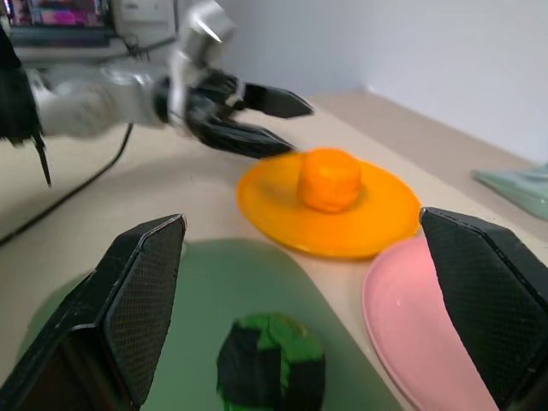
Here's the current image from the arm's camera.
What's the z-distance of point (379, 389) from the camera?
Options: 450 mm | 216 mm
216 mm
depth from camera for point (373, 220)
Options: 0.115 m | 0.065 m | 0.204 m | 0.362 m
0.362 m
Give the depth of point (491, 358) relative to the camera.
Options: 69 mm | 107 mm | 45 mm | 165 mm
69 mm
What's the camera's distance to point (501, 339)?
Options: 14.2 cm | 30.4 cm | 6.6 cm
6.6 cm
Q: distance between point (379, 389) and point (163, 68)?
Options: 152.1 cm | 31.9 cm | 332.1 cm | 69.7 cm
31.9 cm
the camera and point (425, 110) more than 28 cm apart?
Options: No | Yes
Yes
